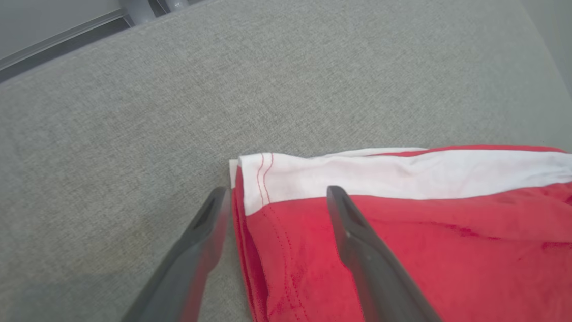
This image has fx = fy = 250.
* **nearest pick (the point at (x=319, y=147), the point at (x=74, y=106)):** point at (x=74, y=106)
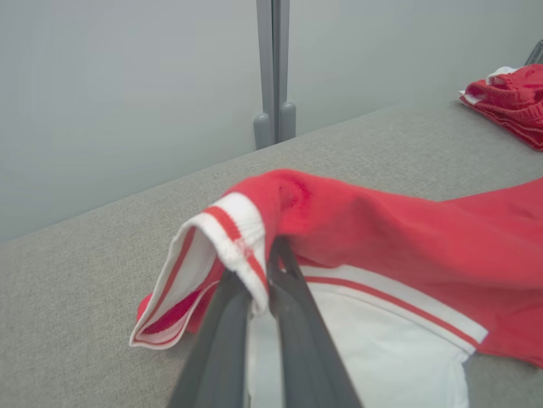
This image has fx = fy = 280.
* **nearest pick (the point at (x=129, y=55), the point at (x=16, y=263)):** point at (x=16, y=263)
